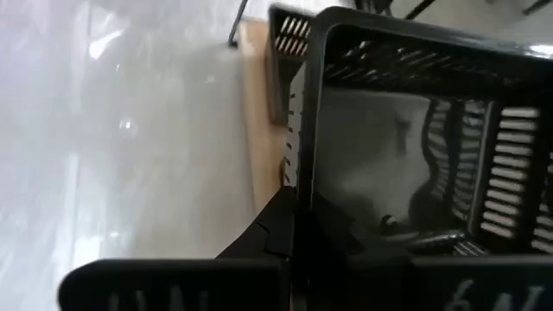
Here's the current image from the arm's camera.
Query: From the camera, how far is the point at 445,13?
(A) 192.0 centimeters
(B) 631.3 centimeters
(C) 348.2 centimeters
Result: (A)
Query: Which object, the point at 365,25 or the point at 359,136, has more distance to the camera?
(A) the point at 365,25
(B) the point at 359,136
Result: (B)
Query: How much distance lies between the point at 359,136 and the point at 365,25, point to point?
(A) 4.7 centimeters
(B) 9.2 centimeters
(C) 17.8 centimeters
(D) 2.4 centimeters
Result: (B)
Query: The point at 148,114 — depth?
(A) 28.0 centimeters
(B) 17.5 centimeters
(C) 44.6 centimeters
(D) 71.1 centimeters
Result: (A)
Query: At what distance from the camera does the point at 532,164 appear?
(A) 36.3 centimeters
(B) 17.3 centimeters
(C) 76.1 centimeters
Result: (B)
